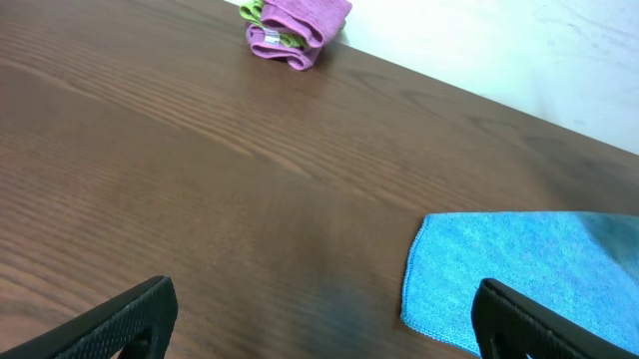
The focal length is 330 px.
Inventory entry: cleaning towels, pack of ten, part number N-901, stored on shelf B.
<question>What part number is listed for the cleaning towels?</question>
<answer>N-901</answer>
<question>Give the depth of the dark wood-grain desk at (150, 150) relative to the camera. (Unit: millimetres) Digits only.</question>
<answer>295</answer>
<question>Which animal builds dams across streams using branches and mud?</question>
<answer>Beavers build dams across streams.</answer>
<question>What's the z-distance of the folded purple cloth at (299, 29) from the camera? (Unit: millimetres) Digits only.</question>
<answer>414</answer>
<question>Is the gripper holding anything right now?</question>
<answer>No, its jaws are open and empty.</answer>
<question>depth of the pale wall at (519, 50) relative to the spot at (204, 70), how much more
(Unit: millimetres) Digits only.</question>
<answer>127</answer>
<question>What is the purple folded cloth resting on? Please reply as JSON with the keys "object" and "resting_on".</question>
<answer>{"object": "purple folded cloth", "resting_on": "wooden table"}</answer>
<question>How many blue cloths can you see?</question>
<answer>There is one blue cloth.</answer>
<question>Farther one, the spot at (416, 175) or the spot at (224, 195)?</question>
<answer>spot at (416, 175)</answer>
